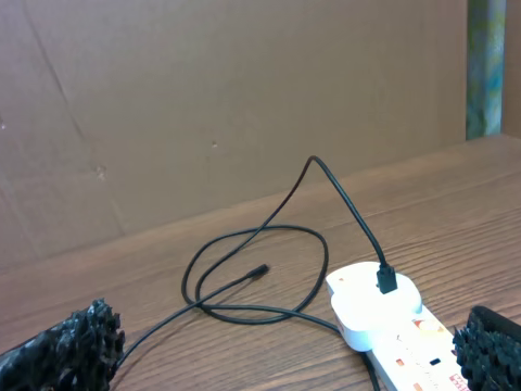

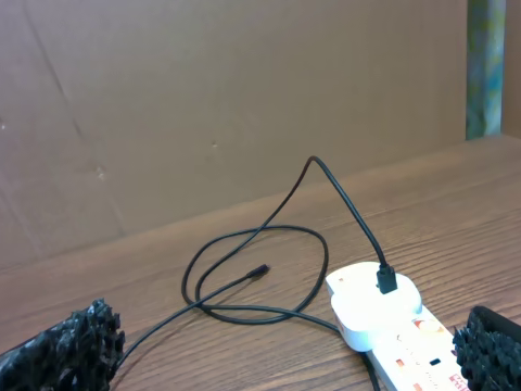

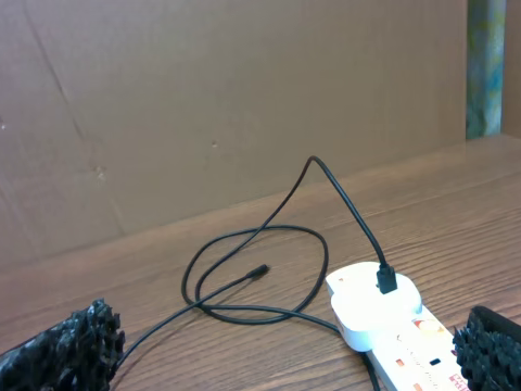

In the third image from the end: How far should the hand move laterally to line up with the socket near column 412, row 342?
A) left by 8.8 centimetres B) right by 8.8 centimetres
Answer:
B
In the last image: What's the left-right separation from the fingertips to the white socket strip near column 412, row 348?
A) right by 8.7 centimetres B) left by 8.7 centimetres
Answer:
A
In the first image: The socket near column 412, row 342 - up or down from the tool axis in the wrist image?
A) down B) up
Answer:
A
